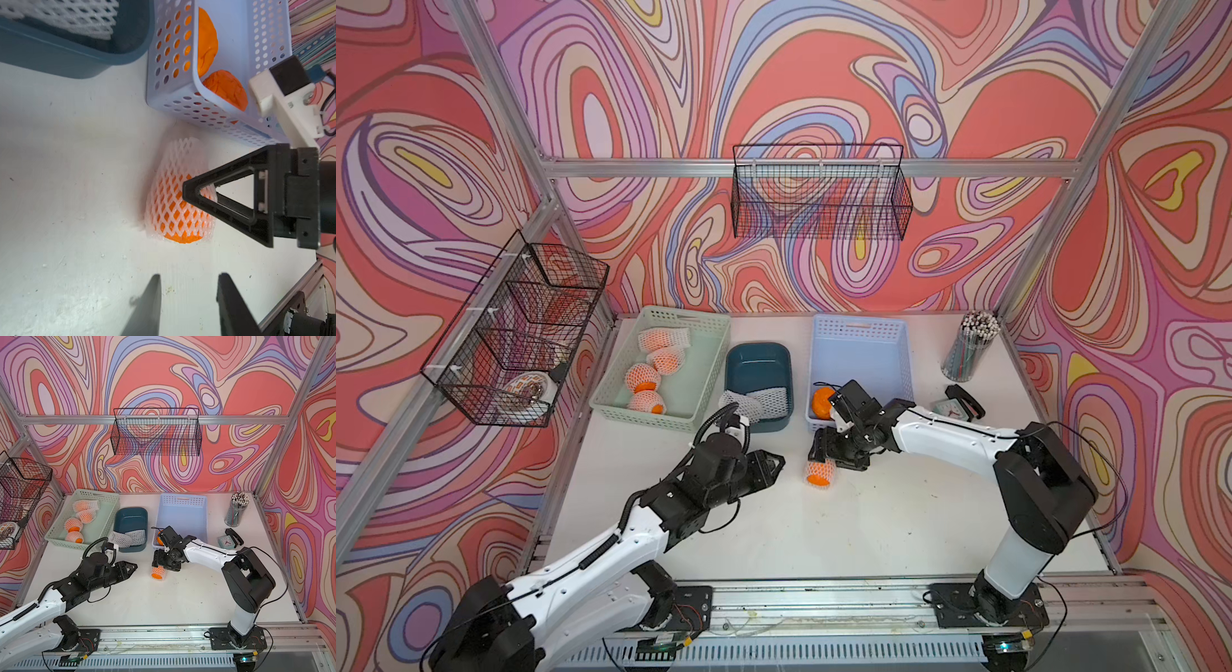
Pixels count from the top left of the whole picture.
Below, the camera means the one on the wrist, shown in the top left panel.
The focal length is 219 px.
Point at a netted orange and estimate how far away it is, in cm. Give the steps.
Pixel: (181, 204)
Opposite edges: (169, 140), (181, 243)
Size in the image = sqrt((181 - 169)**2 + (243 - 140)**2) = 104 px
Real size ~ 9.5 cm
Distance from the camera = focal length * real size / size in the image = 219 * 9.5 / 104 = 20.0 cm
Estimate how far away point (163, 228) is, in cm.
19.7
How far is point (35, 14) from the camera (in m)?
0.153
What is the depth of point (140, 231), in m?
0.215
